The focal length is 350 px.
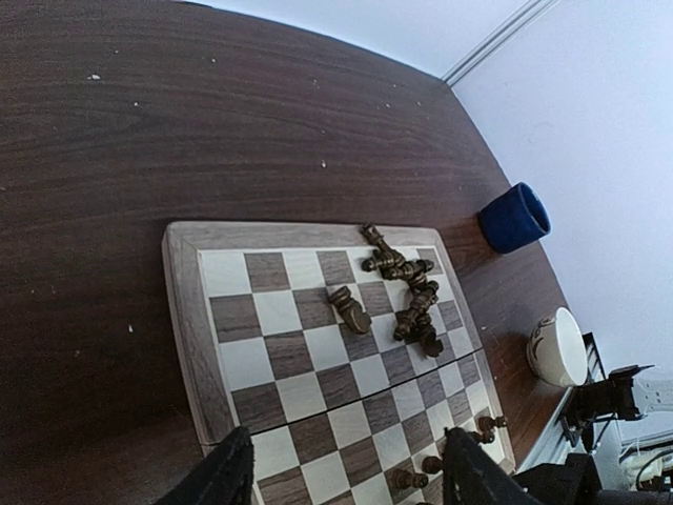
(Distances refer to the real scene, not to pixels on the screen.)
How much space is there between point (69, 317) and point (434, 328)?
0.279 m

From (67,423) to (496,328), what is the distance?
1.508 ft

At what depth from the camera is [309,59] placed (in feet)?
1.475

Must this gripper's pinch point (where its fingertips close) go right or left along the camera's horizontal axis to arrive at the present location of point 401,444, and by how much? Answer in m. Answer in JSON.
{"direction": "right", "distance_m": 0.041}

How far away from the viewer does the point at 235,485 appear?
0.076 metres

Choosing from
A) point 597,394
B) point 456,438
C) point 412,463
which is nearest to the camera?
point 456,438

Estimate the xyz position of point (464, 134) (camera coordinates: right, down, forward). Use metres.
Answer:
(0.241, -0.263, 0.665)

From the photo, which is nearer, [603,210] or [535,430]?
[535,430]

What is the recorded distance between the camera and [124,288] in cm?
20.1

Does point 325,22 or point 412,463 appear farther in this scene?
point 325,22

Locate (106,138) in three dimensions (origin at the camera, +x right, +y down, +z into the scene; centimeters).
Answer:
(-19.3, -10.1, 23.0)

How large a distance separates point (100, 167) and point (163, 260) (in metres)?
0.095

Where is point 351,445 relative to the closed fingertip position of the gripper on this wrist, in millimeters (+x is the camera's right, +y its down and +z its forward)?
(3, 73, 130)

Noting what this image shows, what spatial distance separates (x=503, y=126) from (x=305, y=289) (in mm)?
722

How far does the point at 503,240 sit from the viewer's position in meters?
0.497

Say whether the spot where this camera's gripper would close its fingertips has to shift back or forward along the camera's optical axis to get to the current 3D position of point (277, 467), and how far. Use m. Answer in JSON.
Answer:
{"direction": "forward", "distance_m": 0.095}

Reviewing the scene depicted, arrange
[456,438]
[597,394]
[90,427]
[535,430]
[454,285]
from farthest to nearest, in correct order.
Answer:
[597,394] > [535,430] > [454,285] > [90,427] > [456,438]

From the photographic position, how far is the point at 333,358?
9.65 inches

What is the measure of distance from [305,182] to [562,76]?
677mm

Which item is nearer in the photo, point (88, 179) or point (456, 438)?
point (456, 438)

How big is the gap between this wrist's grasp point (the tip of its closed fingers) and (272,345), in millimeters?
138

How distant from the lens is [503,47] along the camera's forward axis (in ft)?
2.296

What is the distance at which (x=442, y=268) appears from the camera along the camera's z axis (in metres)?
0.369

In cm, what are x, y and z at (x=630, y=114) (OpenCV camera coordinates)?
(58.2, -30.4, 52.0)

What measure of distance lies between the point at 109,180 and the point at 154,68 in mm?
148

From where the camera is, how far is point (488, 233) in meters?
0.508

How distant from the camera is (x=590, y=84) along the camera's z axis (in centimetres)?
57.0
